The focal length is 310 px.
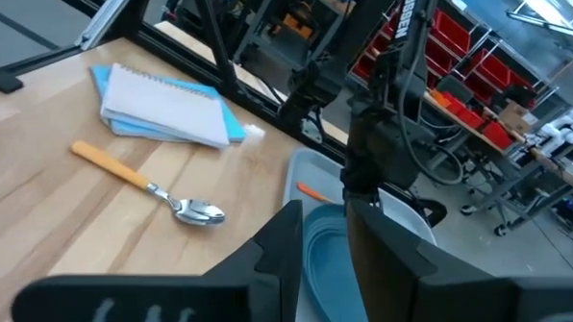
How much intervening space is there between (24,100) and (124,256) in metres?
0.225

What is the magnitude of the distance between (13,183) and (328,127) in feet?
1.985

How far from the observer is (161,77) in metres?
0.543

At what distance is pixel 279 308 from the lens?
5.6cm

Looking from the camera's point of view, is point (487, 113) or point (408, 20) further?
point (487, 113)

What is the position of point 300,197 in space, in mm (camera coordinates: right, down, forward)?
(23, 59, 505)

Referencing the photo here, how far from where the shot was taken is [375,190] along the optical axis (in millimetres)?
441

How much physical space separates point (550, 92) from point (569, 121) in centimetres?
211.8

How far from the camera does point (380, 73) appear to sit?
0.421 m

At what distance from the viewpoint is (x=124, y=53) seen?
53.4cm

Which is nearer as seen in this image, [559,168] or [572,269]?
[559,168]

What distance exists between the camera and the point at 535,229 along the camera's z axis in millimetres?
4176

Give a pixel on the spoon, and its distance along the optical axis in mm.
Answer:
[149, 185], 360 mm

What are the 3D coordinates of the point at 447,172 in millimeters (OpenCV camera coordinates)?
(1993, 143, 3815)

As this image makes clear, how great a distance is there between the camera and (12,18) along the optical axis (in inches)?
66.75

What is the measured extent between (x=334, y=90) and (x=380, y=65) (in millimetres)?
173

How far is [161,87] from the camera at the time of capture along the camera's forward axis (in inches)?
19.10

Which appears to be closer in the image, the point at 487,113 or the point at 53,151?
the point at 53,151
